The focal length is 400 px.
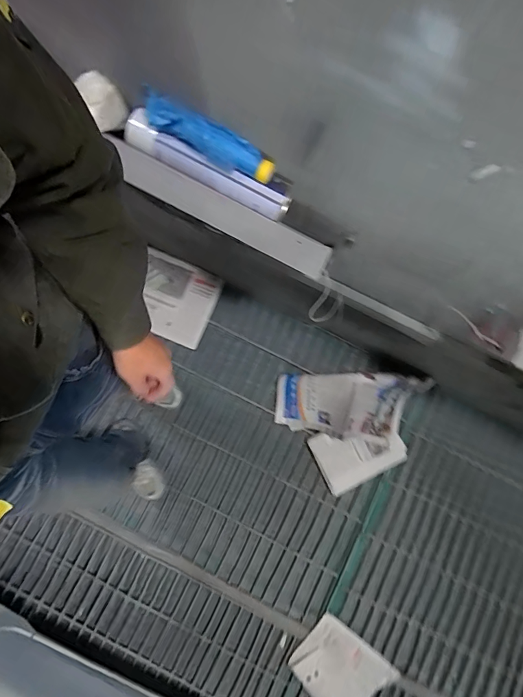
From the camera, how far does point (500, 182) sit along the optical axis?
0.468m

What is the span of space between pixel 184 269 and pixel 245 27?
1026mm

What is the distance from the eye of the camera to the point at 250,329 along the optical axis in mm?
1434

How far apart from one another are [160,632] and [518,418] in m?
1.312

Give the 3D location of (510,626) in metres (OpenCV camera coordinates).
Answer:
(0.804, 0.900, 1.298)

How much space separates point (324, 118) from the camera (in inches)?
20.04

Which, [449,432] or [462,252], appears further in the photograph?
[449,432]

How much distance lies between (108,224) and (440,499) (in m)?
1.382

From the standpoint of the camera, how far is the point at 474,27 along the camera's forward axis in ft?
1.085

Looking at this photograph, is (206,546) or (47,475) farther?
(206,546)

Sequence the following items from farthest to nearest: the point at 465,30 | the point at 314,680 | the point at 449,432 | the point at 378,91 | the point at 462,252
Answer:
the point at 449,432 → the point at 314,680 → the point at 462,252 → the point at 378,91 → the point at 465,30

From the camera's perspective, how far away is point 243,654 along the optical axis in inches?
48.97

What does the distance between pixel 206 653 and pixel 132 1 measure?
5.128 feet

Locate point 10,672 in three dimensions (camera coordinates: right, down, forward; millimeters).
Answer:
(-531, 687, 850)

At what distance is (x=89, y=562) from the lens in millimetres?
1292

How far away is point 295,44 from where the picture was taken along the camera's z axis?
42.9 centimetres

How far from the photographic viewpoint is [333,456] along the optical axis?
4.442 feet

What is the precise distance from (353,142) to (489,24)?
0.213 m

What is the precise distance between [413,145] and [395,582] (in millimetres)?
1329

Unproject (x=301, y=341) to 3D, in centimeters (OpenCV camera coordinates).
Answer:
(14.3, -2.6, 142.7)

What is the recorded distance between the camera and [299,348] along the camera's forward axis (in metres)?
1.424

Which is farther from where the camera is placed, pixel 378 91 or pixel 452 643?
pixel 452 643

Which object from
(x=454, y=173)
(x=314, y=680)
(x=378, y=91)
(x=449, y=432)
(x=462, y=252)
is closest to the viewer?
(x=378, y=91)
